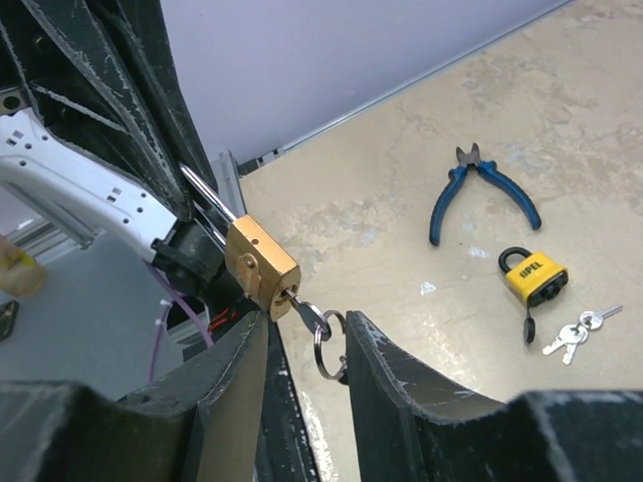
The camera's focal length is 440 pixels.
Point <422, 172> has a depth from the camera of 59.1 centimeters.
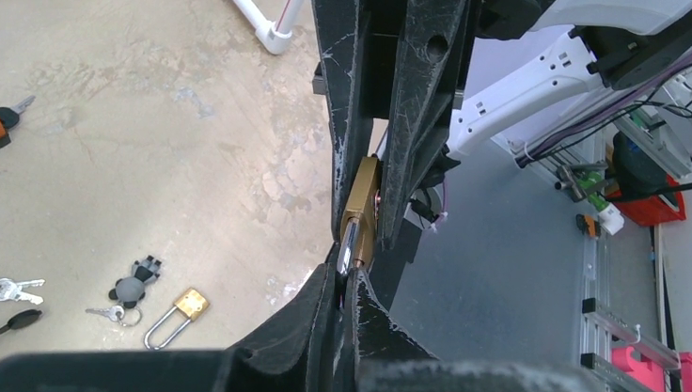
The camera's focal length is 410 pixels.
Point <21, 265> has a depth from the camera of 40.8 centimeters.
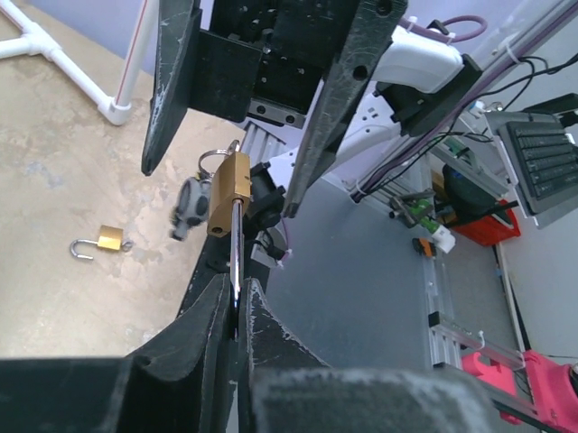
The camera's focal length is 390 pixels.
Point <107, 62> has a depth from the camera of 74.8 centimeters.
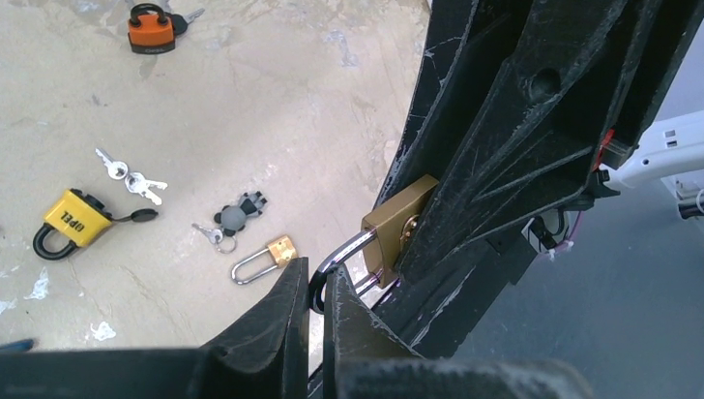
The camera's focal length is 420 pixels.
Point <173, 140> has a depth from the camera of 44.5 centimeters.
